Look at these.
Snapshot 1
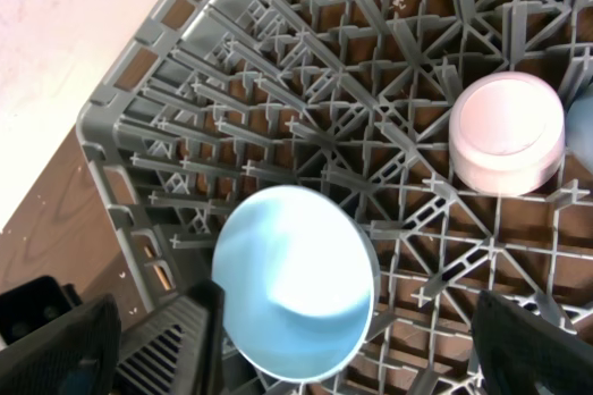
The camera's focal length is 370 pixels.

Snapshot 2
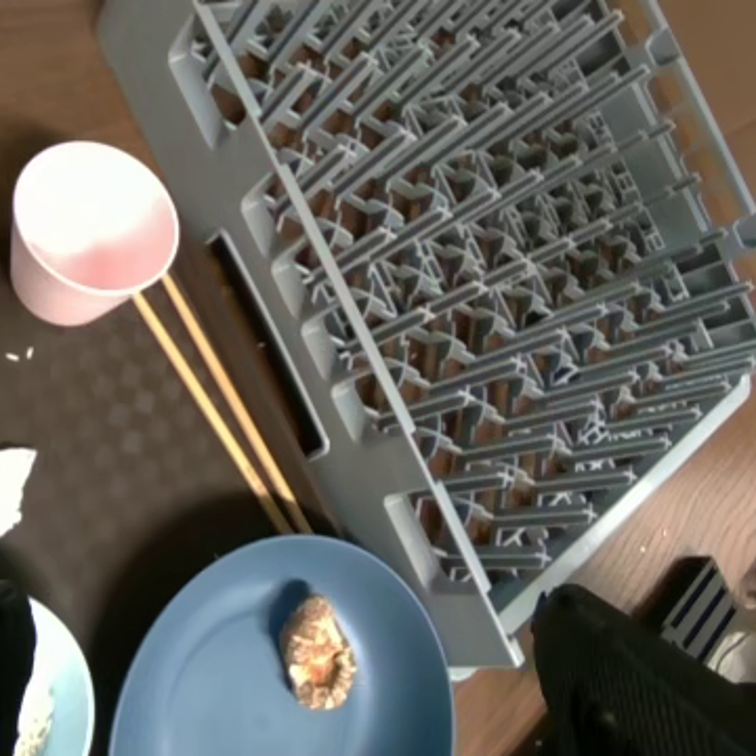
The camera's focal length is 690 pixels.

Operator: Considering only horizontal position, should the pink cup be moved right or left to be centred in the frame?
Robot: right
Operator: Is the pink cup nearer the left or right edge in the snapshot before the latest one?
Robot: right
